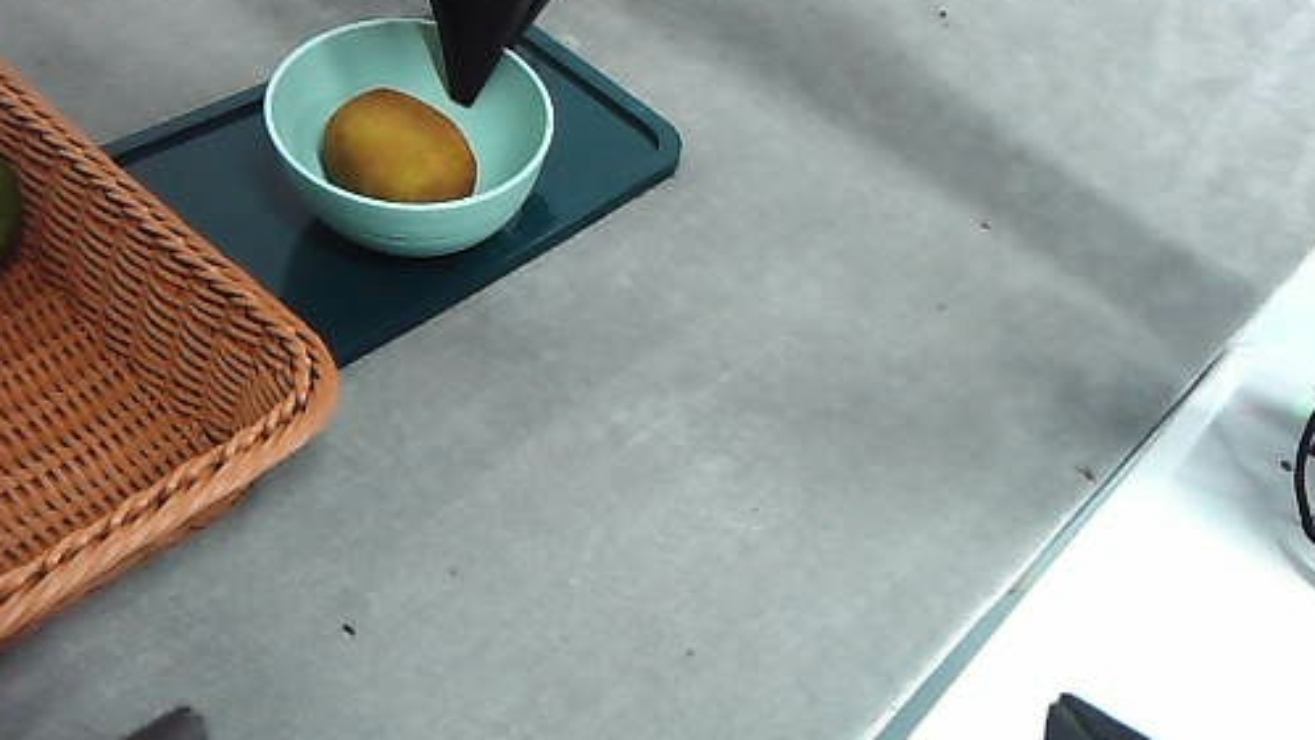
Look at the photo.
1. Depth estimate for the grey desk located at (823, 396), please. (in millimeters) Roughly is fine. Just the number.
525
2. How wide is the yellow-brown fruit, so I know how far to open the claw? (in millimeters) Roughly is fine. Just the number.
63
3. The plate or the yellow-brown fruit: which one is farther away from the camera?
plate
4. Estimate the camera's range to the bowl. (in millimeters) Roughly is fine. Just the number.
526
